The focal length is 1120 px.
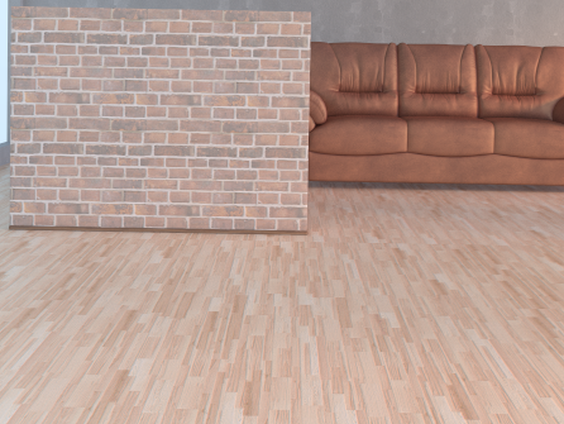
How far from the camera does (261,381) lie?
9.69 ft

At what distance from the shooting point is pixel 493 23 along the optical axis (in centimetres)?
882

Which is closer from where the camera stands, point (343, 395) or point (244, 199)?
point (343, 395)

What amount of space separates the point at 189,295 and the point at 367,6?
530 cm

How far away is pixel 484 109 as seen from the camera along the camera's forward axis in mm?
7766

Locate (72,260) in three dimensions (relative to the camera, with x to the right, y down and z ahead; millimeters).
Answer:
(-852, 193, 4613)

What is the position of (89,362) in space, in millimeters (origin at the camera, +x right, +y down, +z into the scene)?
(-525, 406, 3106)

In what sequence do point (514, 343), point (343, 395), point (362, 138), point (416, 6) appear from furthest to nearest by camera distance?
point (416, 6), point (362, 138), point (514, 343), point (343, 395)

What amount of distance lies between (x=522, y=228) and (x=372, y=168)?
1.70 m

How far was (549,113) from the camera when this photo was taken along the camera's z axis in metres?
7.80

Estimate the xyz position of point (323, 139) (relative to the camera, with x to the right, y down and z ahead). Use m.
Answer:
(0.26, -0.46, 7.19)

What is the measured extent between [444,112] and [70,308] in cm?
451

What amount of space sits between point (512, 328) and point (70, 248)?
6.91ft

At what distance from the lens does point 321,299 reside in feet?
13.0

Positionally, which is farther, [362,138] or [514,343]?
[362,138]

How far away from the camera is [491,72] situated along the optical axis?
25.8 feet

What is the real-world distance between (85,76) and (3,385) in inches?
103

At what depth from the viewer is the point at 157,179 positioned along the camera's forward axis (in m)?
5.33

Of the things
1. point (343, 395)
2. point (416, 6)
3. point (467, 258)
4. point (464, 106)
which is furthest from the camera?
point (416, 6)

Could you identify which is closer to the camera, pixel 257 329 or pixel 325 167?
pixel 257 329

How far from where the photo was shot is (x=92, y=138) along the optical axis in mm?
5309

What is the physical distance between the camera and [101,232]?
210 inches

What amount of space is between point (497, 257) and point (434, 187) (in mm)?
2601
